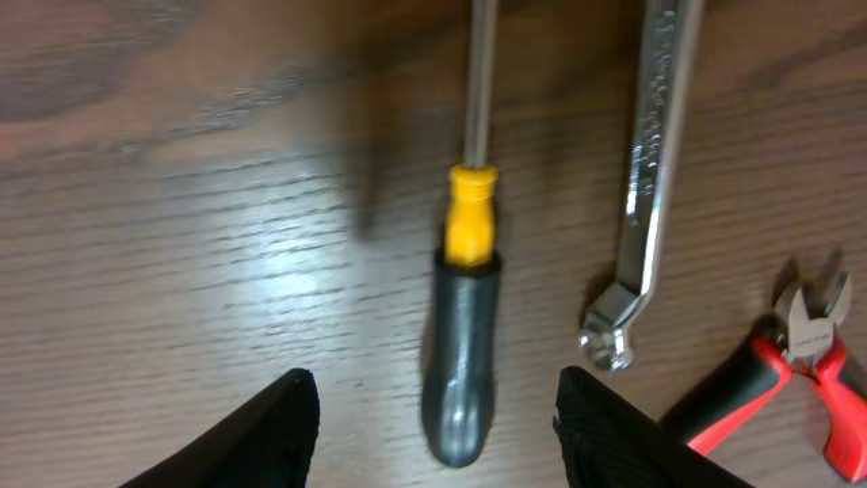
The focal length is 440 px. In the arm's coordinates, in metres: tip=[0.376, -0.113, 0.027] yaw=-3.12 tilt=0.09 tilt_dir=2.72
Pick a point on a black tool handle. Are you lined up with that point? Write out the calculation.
Black tool handle: pixel (458, 378)
Spot straight below the gripper: (418, 300)
Gap right in the image ~ 0.011 m
Gap up in the image ~ -0.015 m
Image right, in the arm's axes = (cos(yaw), sin(yaw)) = (cos(-3.12), sin(-3.12)) = (-1.000, -0.022)
Image up, in the arm's axes = (-sin(yaw), cos(yaw)) = (0.022, -1.000)
Move = gap right * image right + gap up * image up = 0.011 * (-1.000, -0.022) + (-0.015) * (0.022, -1.000) = (-0.011, 0.015) m
Goal = tip + move = (0.376, -0.113) + (-0.011, 0.015) = (0.365, -0.098) m
Length of the move = sqrt((-0.011)**2 + 0.015**2) = 0.019 m
Lined up (within 0.02 m)? 0.019 < 0.02, so yes
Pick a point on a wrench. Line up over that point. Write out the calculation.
Wrench: pixel (660, 39)
Spot straight below the gripper: (418, 300)
Gap right in the image ~ 0.051 m
Gap up in the image ~ 0.070 m
Image right, in the arm's axes = (cos(yaw), sin(yaw)) = (cos(-3.12), sin(-3.12)) = (-1.000, -0.022)
Image up, in the arm's axes = (-sin(yaw), cos(yaw)) = (0.022, -1.000)
Move = gap right * image right + gap up * image up = 0.051 * (-1.000, -0.022) + 0.070 * (0.022, -1.000) = (-0.049, -0.071) m
Goal = tip + move = (0.376, -0.113) + (-0.049, -0.071) = (0.327, -0.184) m
Length of the move = sqrt((-0.049)**2 + (-0.071)**2) = 0.086 m
Lined up before the move (within 0.02 m)? 0.086 >= 0.02, so no
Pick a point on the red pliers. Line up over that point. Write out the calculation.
Red pliers: pixel (799, 347)
Spot straight below the gripper: (418, 300)
Gap right in the image ~ 0.117 m
Gap up in the image ~ -0.016 m
Image right, in the arm's axes = (cos(yaw), sin(yaw)) = (cos(-3.12), sin(-3.12)) = (-1.000, -0.022)
Image up, in the arm's axes = (-sin(yaw), cos(yaw)) = (0.022, -1.000)
Move = gap right * image right + gap up * image up = 0.117 * (-1.000, -0.022) + (-0.016) * (0.022, -1.000) = (-0.117, 0.013) m
Goal = tip + move = (0.376, -0.113) + (-0.117, 0.013) = (0.259, -0.100) m
Length of the move = sqrt((-0.117)**2 + 0.013**2) = 0.118 m
Lined up before the move (within 0.02 m)? 0.118 >= 0.02, so no
